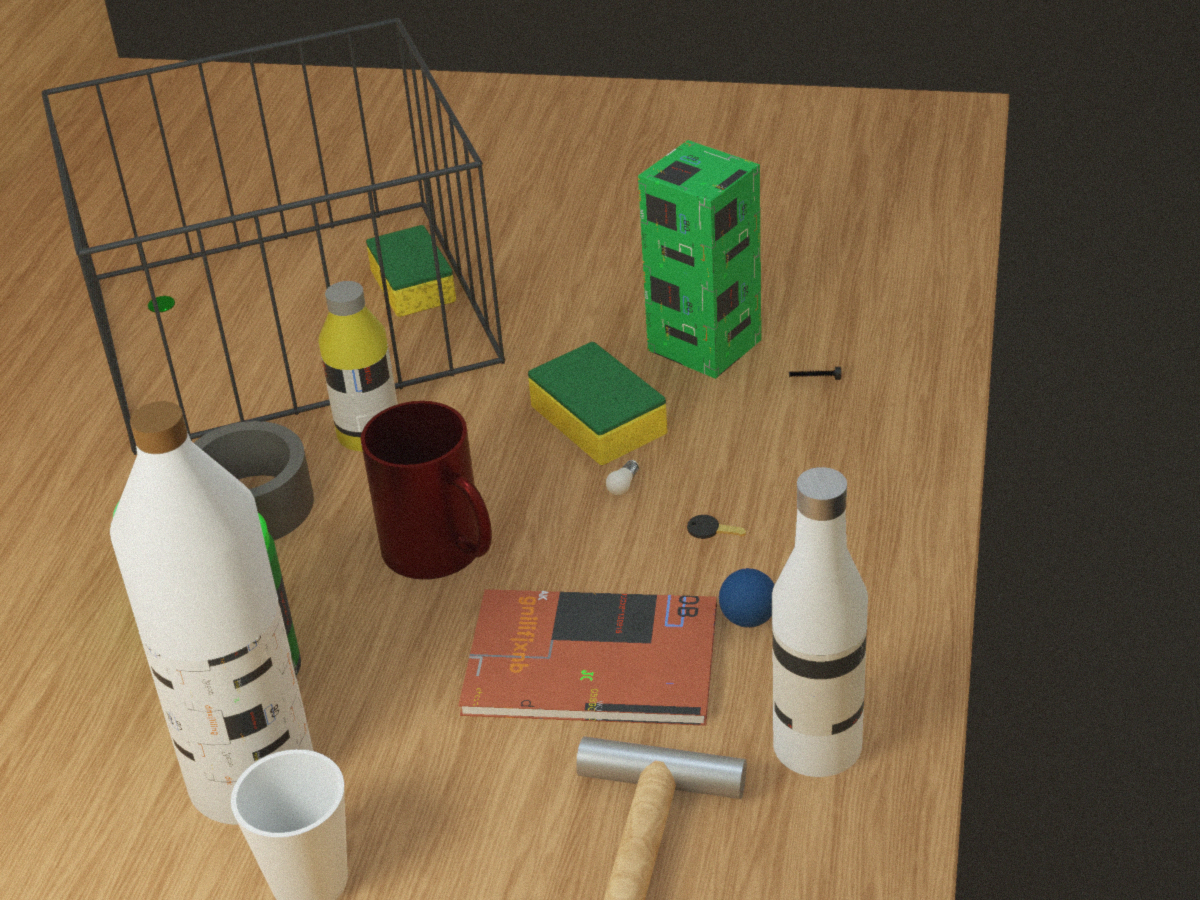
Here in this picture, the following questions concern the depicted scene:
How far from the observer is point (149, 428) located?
107.9cm

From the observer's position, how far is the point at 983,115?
6.277 feet

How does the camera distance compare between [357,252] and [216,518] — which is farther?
[357,252]

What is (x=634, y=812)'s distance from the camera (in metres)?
1.206

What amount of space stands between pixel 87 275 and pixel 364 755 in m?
0.448

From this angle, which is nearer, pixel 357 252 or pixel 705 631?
pixel 705 631

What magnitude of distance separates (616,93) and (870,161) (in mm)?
302

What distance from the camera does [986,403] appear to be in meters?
1.549

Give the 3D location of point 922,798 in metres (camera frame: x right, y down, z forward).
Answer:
(0.212, 0.229, 1.230)

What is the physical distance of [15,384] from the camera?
1.653m

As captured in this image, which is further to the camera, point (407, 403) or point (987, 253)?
point (987, 253)

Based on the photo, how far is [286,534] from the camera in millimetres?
1474

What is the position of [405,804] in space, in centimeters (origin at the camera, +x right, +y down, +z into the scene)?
(-13.0, 23.7, 125.3)

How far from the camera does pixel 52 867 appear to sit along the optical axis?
1.230 m

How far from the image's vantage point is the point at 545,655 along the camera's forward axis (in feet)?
4.391

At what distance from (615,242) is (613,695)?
0.594 meters

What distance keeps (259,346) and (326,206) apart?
235 mm

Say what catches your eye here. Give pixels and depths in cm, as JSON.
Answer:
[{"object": "bottle", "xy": [354, 362], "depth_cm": 149.2}]
